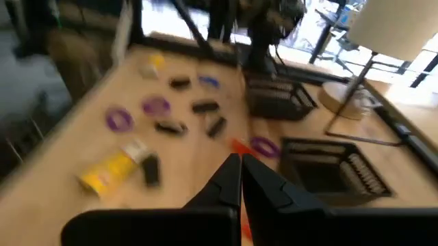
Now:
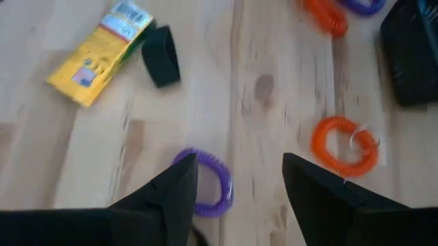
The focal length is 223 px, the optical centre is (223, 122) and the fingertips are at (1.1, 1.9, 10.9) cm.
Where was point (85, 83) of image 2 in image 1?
[105, 183]
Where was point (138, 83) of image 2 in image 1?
[135, 184]
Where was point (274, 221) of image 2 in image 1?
out of view
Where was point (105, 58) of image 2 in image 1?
[120, 169]
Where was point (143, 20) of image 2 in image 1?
[144, 149]
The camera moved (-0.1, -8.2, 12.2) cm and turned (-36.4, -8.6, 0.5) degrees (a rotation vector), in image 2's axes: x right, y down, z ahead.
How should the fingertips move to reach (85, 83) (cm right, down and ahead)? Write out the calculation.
Same point in image 1: (105, 183)
Lens distortion: small
Corrected for the turn = (105, 183) rotated by (36.4, 8.6, -0.5) degrees = (143, 37)
Shift in x = 143 − 85 = 58 px
Pixels from centre = 143 − 223 = -80 px
Depth = (focal length × move right − pixels from centre × move ahead) ÷ shift = (223 × (-0.1) − (-80) × 12.2) ÷ 58 = (-22.3 − (-976)) ÷ 58 = 953.7 ÷ 58 = 16.4 cm
Right of the camera = (x − centre x) × depth ÷ focal length = (85 − 223) × 16.4 ÷ 223 = -10.1 cm
Down from the camera = (y − centre y) × depth ÷ focal length = (83 − 122) × 16.4 ÷ 223 = -2.9 cm
Offset = (right, down, depth) − fingertips = (-10.1, -2.9, 16.4) − (1.1, 1.9, 10.9) = (-11.2, -4.8, 5.5) cm
Is that point where the fingertips would close? no
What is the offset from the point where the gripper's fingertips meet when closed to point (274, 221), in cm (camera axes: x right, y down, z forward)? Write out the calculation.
Same point in image 1: out of view, so can't triangulate
Depth ≈ 17.2 cm
Right of the camera = (x − centre x) × depth ÷ focal length = (274 − 223) × 17.2 ÷ 223 = 3.9 cm
Down from the camera = (y − centre y) × depth ÷ focal length = (221 − 122) × 17.2 ÷ 223 = 7.6 cm
Offset = (right, down, depth) − fingertips = (3.9, 7.6, 17.2) − (1.1, 1.9, 10.9) = (2.8, 5.7, 6.3) cm
Is that point where the fingertips would close? no
